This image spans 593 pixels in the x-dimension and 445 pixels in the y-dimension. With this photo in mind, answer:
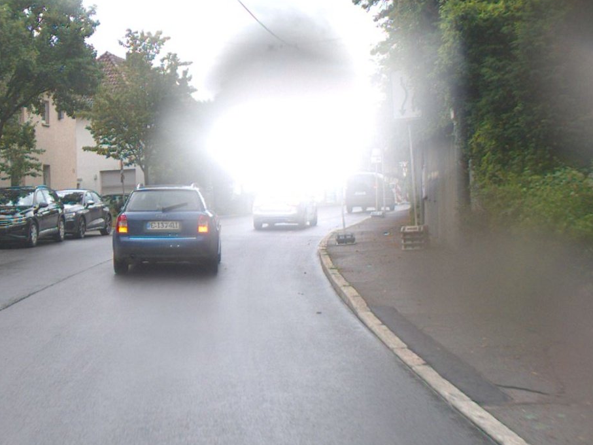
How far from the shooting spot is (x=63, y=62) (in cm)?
3073

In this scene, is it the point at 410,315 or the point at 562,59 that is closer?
the point at 410,315

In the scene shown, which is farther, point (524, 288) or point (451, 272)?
point (451, 272)

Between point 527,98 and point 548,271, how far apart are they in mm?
2998

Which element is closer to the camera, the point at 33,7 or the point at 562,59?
the point at 562,59

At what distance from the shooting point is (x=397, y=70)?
21405mm

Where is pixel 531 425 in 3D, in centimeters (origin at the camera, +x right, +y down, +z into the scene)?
(143, 118, 676)

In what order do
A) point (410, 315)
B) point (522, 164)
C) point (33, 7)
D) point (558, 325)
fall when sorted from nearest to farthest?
point (558, 325) → point (410, 315) → point (522, 164) → point (33, 7)

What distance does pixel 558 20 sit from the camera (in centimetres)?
1437

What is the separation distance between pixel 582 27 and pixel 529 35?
1211mm

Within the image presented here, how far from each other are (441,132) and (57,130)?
1290 inches

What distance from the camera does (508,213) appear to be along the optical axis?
1363 centimetres

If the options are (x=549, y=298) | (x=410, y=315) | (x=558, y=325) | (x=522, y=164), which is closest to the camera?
(x=558, y=325)

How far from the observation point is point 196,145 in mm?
58450

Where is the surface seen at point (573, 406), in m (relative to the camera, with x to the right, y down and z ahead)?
(1.79, 1.14, 7.20)

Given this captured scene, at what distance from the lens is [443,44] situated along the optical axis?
16126 millimetres

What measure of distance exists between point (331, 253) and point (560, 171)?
7582 millimetres

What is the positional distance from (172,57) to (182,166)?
10889 millimetres

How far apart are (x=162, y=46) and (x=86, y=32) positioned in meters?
17.1

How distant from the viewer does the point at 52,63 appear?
31.0 metres

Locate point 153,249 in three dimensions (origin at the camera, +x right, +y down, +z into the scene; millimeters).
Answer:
(-2199, 393, 16191)

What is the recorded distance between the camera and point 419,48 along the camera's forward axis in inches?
752

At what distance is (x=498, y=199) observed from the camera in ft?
49.5
